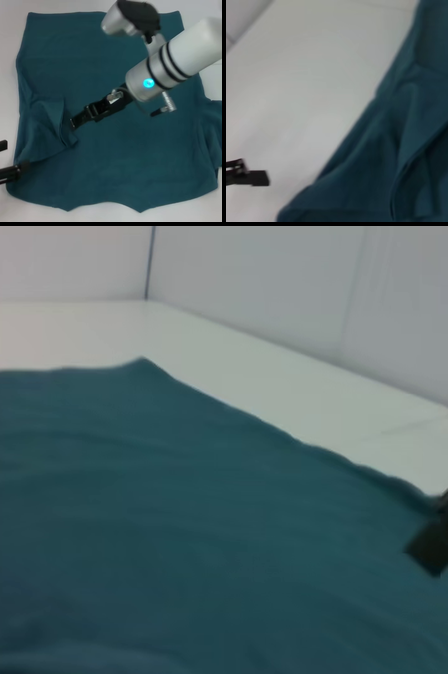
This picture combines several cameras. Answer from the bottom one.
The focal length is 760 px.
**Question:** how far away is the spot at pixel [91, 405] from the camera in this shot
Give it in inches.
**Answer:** 29.1

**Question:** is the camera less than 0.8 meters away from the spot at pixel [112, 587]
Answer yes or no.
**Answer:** Yes

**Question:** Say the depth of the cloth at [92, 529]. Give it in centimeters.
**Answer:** 51.1

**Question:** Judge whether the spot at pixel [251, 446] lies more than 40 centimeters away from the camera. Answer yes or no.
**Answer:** Yes

